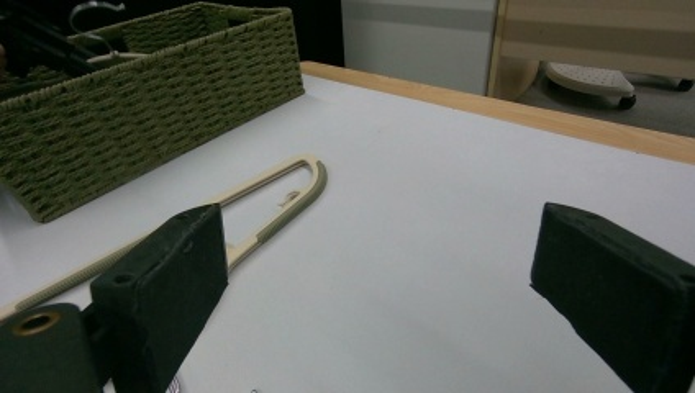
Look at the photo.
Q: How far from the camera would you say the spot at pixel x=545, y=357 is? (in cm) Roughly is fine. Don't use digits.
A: twenty-one centimetres
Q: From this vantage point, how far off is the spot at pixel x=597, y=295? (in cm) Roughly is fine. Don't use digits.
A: eight centimetres
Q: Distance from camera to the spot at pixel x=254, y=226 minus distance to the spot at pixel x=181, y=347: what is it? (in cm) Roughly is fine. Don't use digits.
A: twenty-five centimetres
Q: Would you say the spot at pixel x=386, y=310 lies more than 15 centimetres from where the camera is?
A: yes
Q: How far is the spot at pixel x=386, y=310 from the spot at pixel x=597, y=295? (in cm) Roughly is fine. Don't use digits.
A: eighteen centimetres
